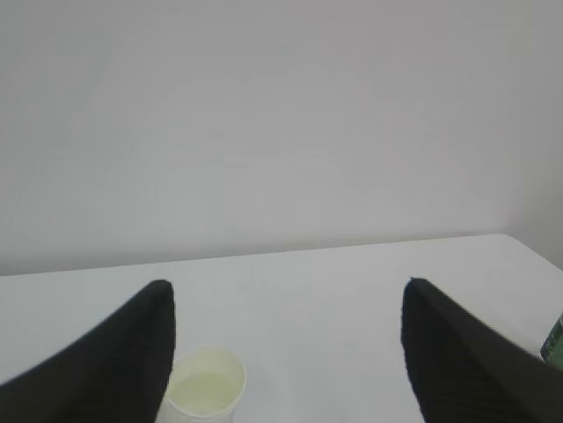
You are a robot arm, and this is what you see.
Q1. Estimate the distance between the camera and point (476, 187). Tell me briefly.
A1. The camera is separated from point (476, 187) by 78.2 cm.

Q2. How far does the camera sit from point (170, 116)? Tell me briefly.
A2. The camera is separated from point (170, 116) by 54.3 cm.

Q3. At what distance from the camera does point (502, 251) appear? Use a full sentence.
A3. In this image, the depth of point (502, 251) is roughly 81.5 cm.

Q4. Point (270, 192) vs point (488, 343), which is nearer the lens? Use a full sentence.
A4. Measured from the camera, the closer of point (270, 192) and point (488, 343) is point (488, 343).

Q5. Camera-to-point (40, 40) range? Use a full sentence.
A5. The distance from the camera to point (40, 40) comes out to 45.9 cm.

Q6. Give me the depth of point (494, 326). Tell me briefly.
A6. The camera sees point (494, 326) at a depth of 62.3 cm.

